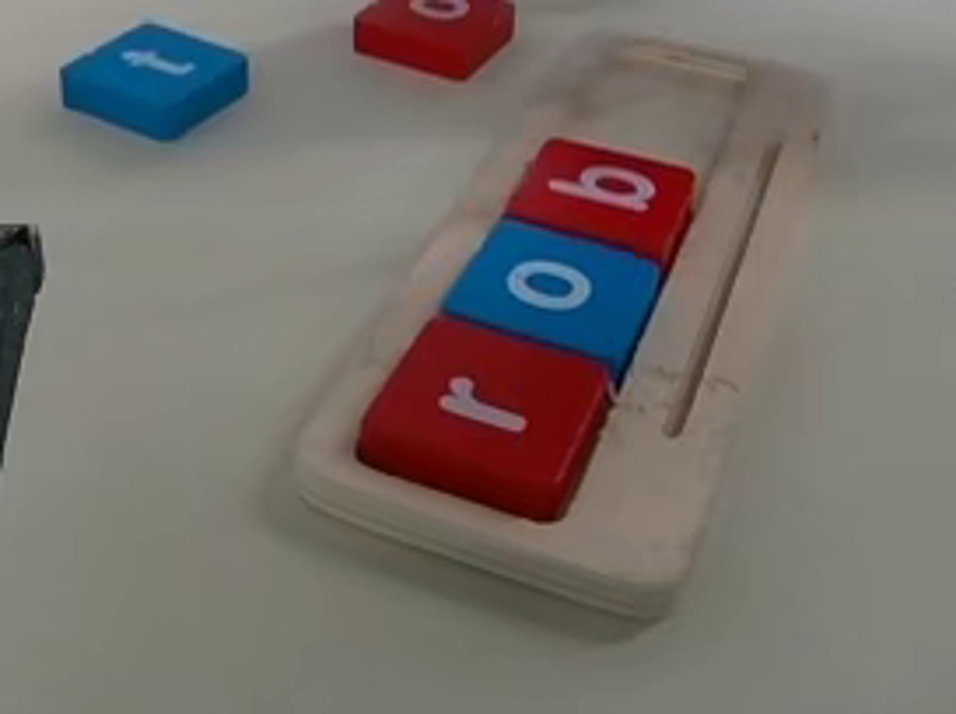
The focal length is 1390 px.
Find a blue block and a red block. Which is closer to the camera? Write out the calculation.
Blue block: pixel (537, 285), depth ~ 24.6 cm
Red block: pixel (485, 418), depth ~ 21.5 cm
Comparison: 21.5 < 24.6
Answer: red block
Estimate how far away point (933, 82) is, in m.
0.355
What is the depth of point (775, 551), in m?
0.214
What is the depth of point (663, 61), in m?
0.345
